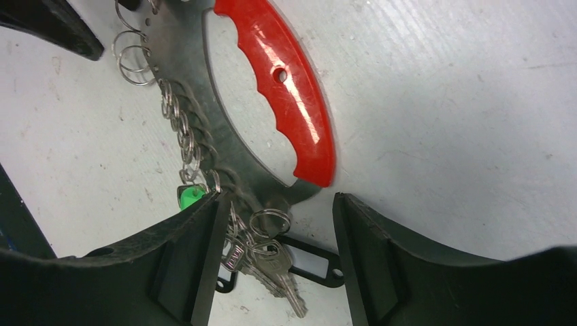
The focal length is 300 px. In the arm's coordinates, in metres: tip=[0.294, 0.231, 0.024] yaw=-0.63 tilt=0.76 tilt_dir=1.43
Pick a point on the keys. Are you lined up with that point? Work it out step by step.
Keys: at (275, 268)
Spot straight below the gripper: (290, 191)
Gap right in the picture ≈ -0.009 m
Gap up in the picture ≈ -0.049 m
Picture right, in the arm's axes = (cos(yaw), sin(yaw)) = (cos(-0.63), sin(-0.63)) = (0.808, -0.589)
Picture up, in the arm's axes = (-sin(yaw), cos(yaw)) = (0.589, 0.808)
Move = gap right × picture right + gap up × picture up = -0.009 × (0.808, -0.589) + (-0.049) × (0.589, 0.808) = (-0.036, -0.034) m
Target = tip + move = (0.294, 0.231) + (-0.036, -0.034) = (0.258, 0.197) m
Length of the move = √((-0.036)² + (-0.034)²) = 0.050 m
Lined up (within 0.02 m)? 0.050 ≥ 0.02, so no
